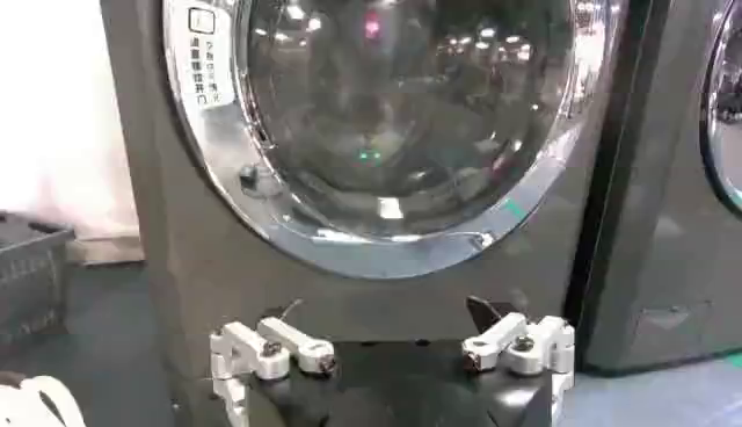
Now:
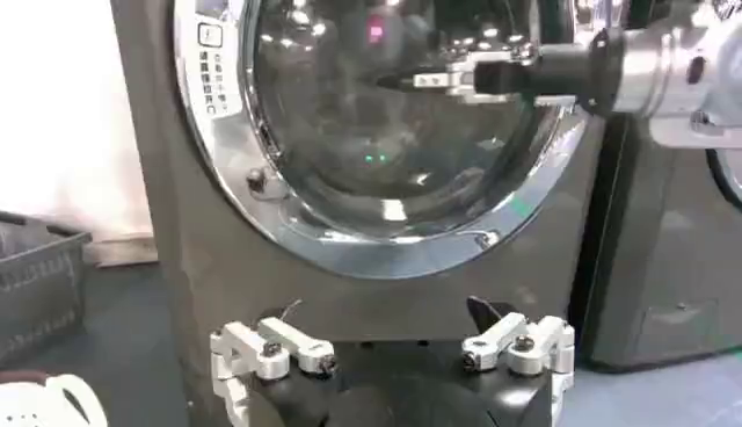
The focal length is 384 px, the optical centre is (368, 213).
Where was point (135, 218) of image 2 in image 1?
[120, 217]
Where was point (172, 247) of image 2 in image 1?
[160, 246]
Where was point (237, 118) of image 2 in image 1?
[228, 109]
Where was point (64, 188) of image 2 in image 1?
[47, 184]
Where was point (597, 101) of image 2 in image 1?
moved
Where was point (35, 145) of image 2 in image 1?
[17, 139]
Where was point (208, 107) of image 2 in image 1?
[198, 96]
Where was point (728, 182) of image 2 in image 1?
[723, 186]
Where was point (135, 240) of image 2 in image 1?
[120, 239]
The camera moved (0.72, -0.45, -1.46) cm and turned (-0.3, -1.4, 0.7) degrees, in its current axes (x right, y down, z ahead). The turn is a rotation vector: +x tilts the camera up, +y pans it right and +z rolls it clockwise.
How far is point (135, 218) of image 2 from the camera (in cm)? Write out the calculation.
Same point in image 1: (120, 217)
Lens distortion: small
Corrected for the turn = (120, 217) rotated by (0.3, 1.4, -0.7) degrees = (133, 218)
Disparity in x = 133 - 135 = -2 px, too small to triangulate
Estimated depth ~ 123.6 cm
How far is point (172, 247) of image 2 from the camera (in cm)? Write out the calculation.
Same point in image 1: (160, 246)
Lens distortion: small
Corrected for the turn = (160, 246) rotated by (0.3, 1.4, -0.7) degrees = (172, 246)
Disparity in y = 246 - 247 = -1 px, too small to triangulate
Estimated depth ~ 49.8 cm
